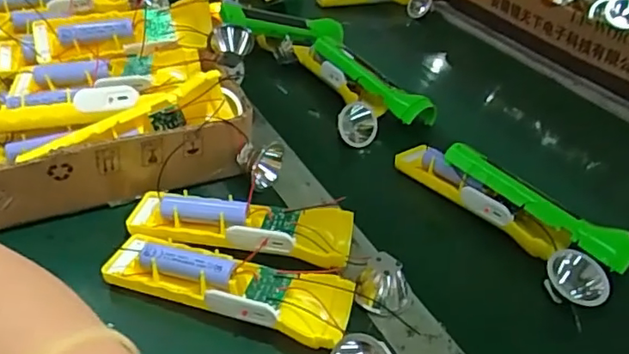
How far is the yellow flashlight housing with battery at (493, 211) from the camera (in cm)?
49.2
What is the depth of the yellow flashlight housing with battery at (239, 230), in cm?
42.2
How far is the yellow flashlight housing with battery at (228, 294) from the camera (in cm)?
37.4
